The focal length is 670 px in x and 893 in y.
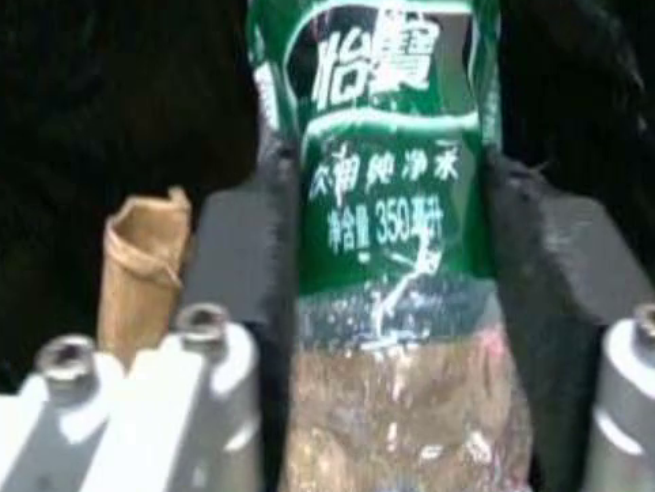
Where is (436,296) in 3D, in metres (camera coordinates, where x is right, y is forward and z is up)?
(0.020, 0.119, -0.007)

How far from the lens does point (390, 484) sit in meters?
0.12

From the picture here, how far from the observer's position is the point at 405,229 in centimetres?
12.0

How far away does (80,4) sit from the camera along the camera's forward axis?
0.790 ft

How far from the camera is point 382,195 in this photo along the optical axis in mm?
120

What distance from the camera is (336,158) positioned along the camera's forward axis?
0.12 meters

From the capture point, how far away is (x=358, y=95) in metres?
0.12

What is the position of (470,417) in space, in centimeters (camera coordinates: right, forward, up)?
(2.6, 12.0, -2.3)

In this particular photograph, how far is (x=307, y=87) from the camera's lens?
0.13 m

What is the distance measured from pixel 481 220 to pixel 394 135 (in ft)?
0.07

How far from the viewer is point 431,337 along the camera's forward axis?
4.66 inches

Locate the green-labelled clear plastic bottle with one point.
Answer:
(387, 154)

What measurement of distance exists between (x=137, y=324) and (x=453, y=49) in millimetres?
160

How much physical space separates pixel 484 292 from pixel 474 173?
1.7cm
